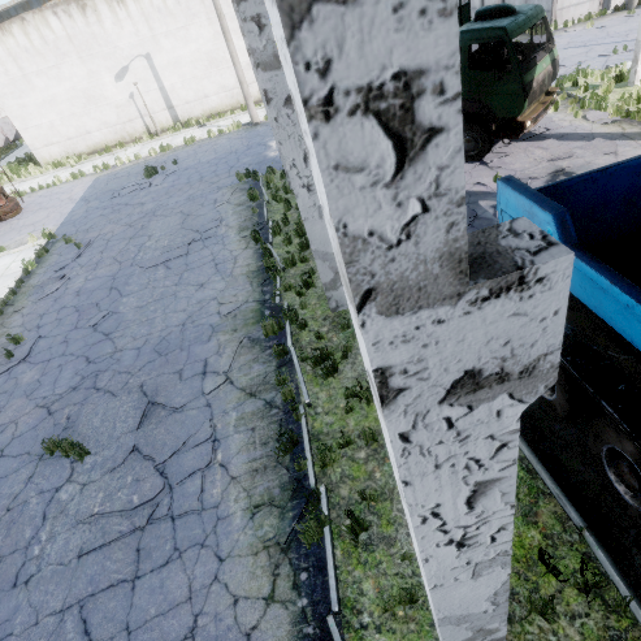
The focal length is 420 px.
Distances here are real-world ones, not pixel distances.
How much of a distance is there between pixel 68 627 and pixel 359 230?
23.3 feet

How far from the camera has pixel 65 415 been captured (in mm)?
8832

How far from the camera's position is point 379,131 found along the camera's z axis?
39.4 inches

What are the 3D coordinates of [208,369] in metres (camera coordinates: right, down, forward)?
(-2.30, 0.99, 8.76)

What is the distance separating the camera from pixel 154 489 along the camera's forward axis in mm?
6852

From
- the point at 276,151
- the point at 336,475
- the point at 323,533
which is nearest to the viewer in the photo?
the point at 323,533

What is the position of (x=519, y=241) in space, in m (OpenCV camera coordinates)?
(0.72, -0.29, 1.48)

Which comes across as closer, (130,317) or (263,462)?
(263,462)

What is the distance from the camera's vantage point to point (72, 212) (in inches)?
745

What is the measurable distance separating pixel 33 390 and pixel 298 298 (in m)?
6.36

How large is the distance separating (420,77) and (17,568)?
8513 millimetres

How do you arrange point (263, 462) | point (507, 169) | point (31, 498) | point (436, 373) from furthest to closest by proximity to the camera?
point (507, 169)
point (31, 498)
point (263, 462)
point (436, 373)

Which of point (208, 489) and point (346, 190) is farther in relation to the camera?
point (208, 489)

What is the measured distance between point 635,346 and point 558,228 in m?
1.48

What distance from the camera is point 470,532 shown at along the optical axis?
2569 mm

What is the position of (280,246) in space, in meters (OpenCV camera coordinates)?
(-1.15, -2.17, 11.87)

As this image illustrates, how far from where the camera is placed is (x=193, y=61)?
25.0 metres

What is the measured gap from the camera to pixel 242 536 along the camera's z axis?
6067 mm

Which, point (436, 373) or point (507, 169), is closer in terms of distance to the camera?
point (436, 373)

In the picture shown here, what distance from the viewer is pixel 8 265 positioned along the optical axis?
15.9 metres

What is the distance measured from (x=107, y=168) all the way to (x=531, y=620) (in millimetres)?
26354

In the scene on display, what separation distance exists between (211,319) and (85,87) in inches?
939

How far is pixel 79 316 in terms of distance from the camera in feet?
38.2
